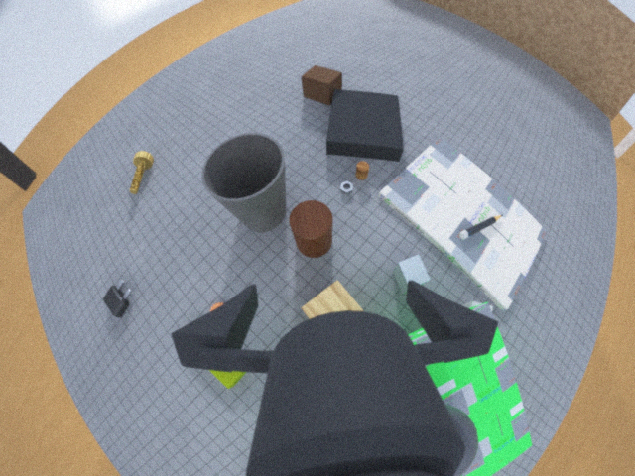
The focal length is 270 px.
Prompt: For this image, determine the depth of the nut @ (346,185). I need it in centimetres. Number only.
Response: 36.3

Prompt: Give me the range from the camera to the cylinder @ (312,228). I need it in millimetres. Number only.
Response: 274

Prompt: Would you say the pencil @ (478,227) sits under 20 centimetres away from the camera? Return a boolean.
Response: False

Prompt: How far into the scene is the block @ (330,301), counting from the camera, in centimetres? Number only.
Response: 26.1

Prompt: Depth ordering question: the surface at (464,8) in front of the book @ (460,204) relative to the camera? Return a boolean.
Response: False

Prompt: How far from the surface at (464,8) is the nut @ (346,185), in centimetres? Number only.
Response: 95.6

